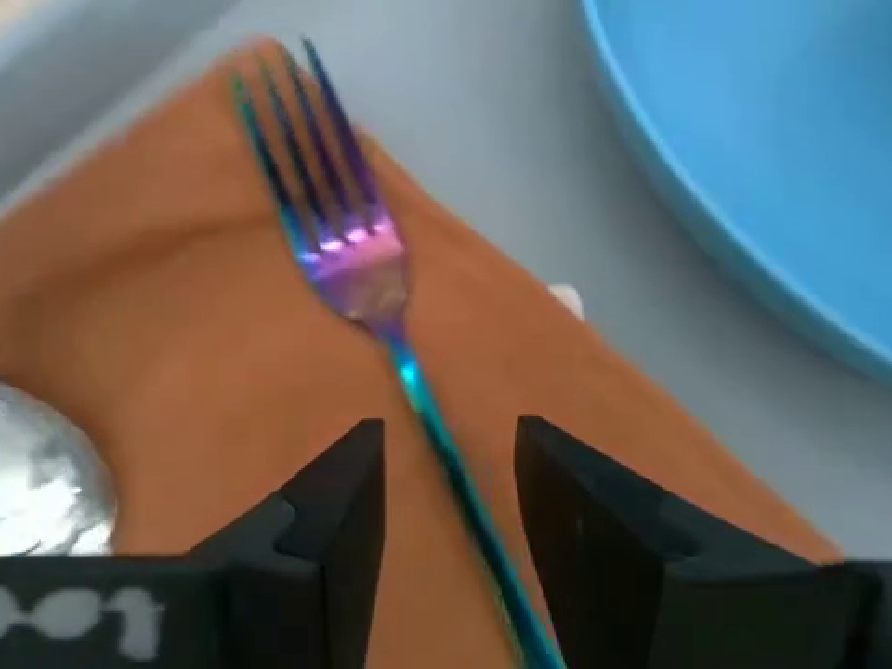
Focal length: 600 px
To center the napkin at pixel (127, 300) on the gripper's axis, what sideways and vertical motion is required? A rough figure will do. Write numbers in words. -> left eight centimetres, then up one centimetre
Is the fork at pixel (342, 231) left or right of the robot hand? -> left
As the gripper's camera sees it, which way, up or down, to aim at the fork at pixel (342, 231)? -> up
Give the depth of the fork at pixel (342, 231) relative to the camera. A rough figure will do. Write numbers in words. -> sixteen centimetres
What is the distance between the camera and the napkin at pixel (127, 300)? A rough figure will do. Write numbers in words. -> fifteen centimetres
